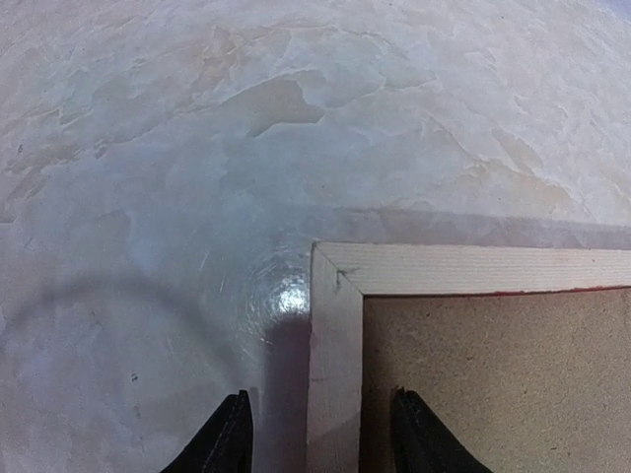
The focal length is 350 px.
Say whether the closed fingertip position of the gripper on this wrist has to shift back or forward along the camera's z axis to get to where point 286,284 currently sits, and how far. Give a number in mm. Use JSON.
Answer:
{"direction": "forward", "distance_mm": 24}

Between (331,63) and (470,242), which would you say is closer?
(470,242)

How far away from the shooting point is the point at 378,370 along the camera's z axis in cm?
10.1

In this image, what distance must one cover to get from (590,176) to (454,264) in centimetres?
10.9

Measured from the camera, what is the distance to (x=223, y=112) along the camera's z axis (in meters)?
0.137

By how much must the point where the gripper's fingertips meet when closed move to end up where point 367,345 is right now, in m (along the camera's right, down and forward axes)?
(0.014, -0.018, 0.008)

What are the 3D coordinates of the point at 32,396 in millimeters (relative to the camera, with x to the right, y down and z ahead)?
(-119, 67, 100)

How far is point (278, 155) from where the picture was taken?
0.432 ft

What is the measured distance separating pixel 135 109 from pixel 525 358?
189 mm

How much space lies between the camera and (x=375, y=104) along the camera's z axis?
0.140 meters

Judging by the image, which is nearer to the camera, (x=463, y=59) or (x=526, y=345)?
(x=526, y=345)

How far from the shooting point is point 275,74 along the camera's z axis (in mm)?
143

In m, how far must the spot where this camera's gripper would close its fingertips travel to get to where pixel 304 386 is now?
0.016

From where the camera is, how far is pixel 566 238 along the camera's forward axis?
0.416 ft

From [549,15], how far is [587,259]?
0.194 meters

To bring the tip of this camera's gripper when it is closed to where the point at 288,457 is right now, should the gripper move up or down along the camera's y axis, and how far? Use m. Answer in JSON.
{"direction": "down", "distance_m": 0.024}

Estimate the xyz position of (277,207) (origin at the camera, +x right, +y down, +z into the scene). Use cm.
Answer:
(-1.4, -1.1, 12.6)

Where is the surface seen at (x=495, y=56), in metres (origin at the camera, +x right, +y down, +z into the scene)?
(0.097, -0.098, 0.155)

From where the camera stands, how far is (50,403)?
0.329ft

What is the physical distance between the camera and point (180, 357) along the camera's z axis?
110 millimetres

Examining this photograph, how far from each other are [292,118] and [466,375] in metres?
0.117

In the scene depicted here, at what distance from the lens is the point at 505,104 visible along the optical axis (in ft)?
0.475

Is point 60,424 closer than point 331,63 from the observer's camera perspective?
Yes

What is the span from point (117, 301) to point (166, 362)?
30 mm

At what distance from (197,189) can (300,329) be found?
64 millimetres
